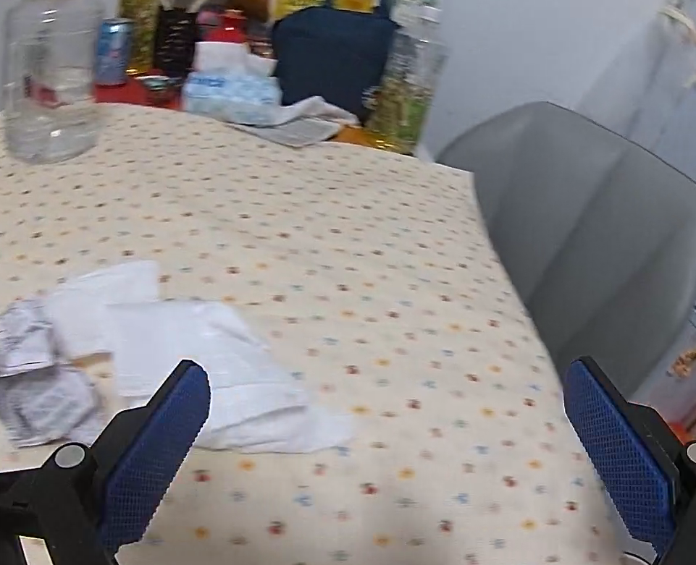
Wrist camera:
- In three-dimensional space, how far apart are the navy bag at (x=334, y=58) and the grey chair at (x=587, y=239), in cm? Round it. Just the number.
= 49
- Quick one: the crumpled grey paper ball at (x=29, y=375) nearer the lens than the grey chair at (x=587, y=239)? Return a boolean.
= True
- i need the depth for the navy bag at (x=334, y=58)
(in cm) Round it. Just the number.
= 64
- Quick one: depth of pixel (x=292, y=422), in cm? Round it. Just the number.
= 24
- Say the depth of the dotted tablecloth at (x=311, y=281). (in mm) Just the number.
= 358
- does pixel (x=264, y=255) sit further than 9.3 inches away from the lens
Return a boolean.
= True
